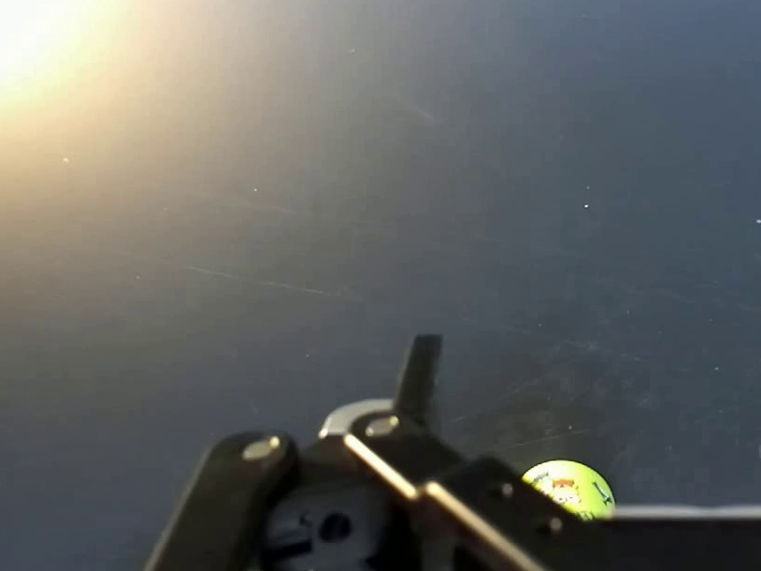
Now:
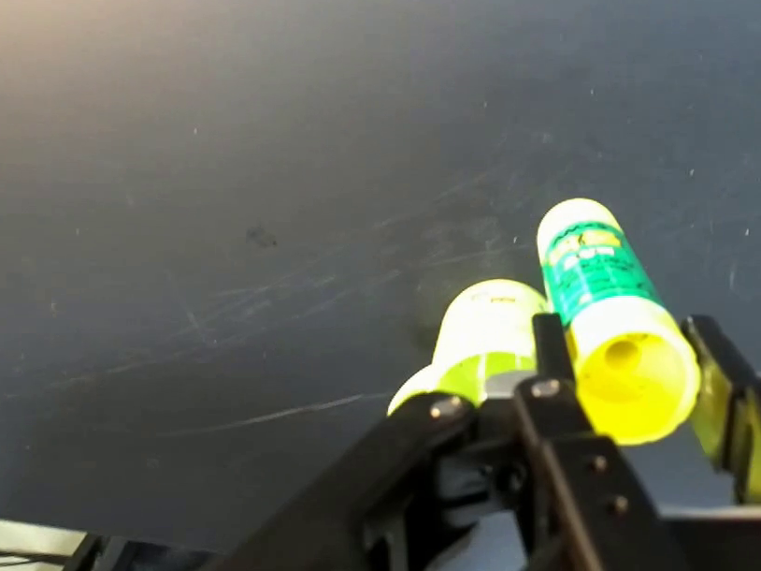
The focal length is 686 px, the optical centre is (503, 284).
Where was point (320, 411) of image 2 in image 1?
out of view
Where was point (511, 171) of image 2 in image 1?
[564, 374]
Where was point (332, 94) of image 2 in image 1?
[417, 322]
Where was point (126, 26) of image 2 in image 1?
[257, 281]
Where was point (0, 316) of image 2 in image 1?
[148, 502]
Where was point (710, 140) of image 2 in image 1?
[729, 343]
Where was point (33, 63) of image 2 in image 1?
[185, 310]
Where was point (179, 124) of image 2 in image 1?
[296, 349]
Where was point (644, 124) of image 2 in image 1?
[673, 333]
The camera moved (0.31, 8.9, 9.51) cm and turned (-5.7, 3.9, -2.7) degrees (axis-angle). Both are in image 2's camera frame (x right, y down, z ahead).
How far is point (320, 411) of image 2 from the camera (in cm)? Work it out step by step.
In image 1: out of view, so can't triangulate
Depth by eye ≈ 50.3 cm
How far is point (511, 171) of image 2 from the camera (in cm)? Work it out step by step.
In image 1: (564, 374)
Lens distortion: small
With the camera's turn undone = (564, 374) rotated by (5.7, -3.9, 2.7) degrees = (514, 307)
Disparity in y = 307 - 171 = 136 px
Pixels from centre = 307 - 284 = 23 px
Depth = (focal length * move down - pixels from centre * move ahead) / disparity = (686 * 8.9 - 23 * 9.51) / 136 = (6105.4 - 218.73) / 136 = 5886.67 / 136 = 43.3 cm
